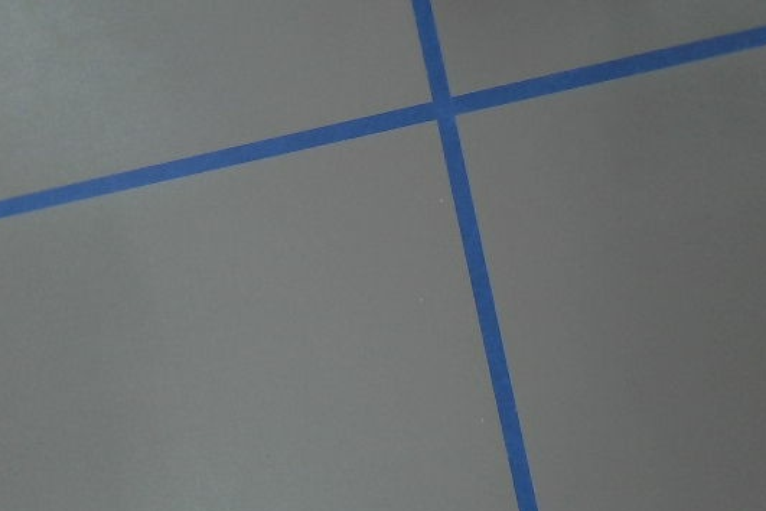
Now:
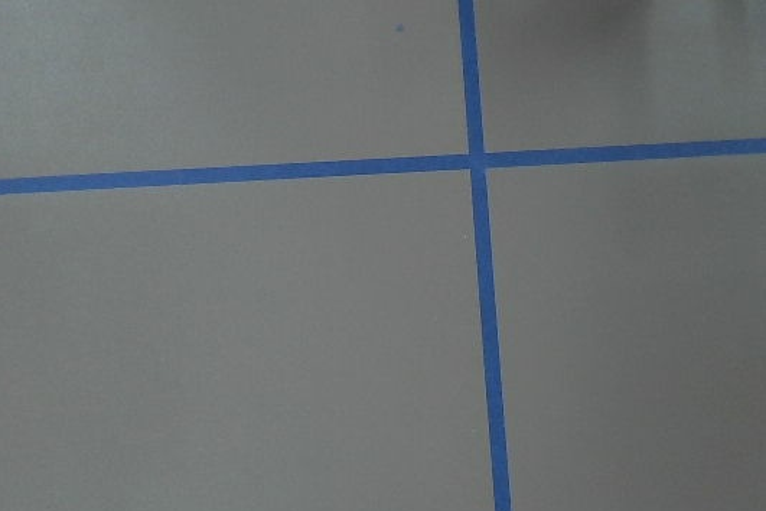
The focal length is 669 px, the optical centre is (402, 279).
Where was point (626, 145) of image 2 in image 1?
[621, 57]
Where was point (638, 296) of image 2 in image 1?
[656, 239]
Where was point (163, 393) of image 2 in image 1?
[141, 420]
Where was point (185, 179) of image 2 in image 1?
[121, 185]
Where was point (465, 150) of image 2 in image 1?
[428, 98]
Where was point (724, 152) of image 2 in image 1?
[745, 45]
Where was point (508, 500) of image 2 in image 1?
[531, 490]
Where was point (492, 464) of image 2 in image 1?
[508, 453]
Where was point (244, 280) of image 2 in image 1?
[204, 287]
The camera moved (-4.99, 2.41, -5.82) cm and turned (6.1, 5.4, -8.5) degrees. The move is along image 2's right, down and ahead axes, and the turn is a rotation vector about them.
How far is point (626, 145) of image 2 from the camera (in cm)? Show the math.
Same point in image 1: (621, 57)
Lens distortion: small
With the camera's turn undone = (621, 57) rotated by (-6.1, -5.4, 8.5) degrees = (572, 166)
Parallax in x = 572 - 626 = -54 px
Pixels from centre = 572 - 402 = 170 px
Depth = (focal length * move right - pixels from centre * move ahead) / parallax = (669 * (-4.99) - 170 * (-5.82)) / (-54) = (-3338.31 - (-989.4)) / (-54) = -2348.91 / (-54) = 43.5 cm
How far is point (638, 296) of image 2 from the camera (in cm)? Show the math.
Same point in image 1: (656, 239)
Lens distortion: small
With the camera's turn undone = (656, 239) rotated by (-6.1, -5.4, 8.5) degrees = (585, 343)
Parallax in x = 585 - 638 = -53 px
Pixels from centre = 585 - 402 = 183 px
Depth = (focal length * move right - pixels from centre * move ahead) / parallax = (669 * (-4.99) - 183 * (-5.82)) / (-53) = (-3338.31 - (-1065.06)) / (-53) = -2273.25 / (-53) = 42.9 cm
